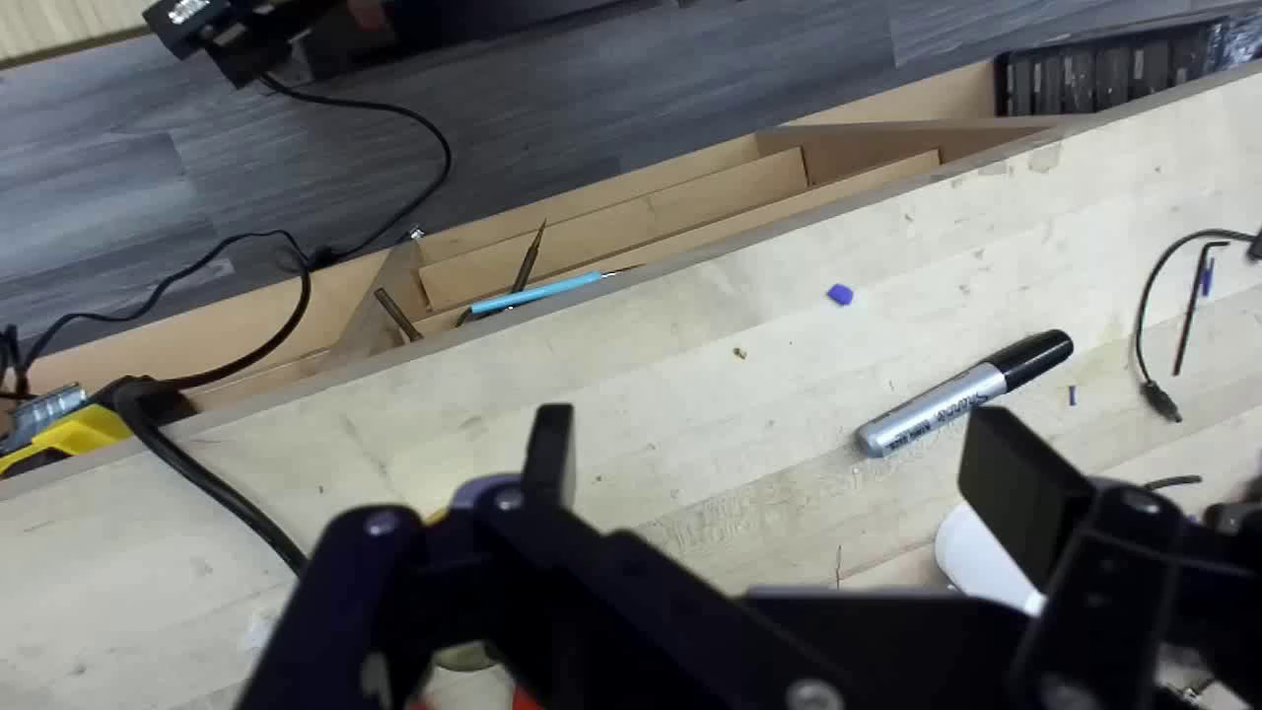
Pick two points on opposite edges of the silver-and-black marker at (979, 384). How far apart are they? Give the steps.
Physical span ≈ 14.1 cm
Opposite edges: (862, 449), (1068, 336)
Apparent span = √((1068 - 862)² + (449 - 336)²) = 235 px
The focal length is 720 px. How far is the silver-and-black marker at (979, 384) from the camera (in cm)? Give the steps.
Depth = focal length × physical span / apparent span = 720 × 14.1 / 235 = 43.2 cm
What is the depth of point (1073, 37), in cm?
108.6
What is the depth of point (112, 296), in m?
1.139
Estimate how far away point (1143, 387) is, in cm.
47.8
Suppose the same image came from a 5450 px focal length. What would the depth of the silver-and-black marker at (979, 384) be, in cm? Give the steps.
Depth = focal length × physical span / apparent span = 5450 × 14.1 / 235 = 327.0 cm
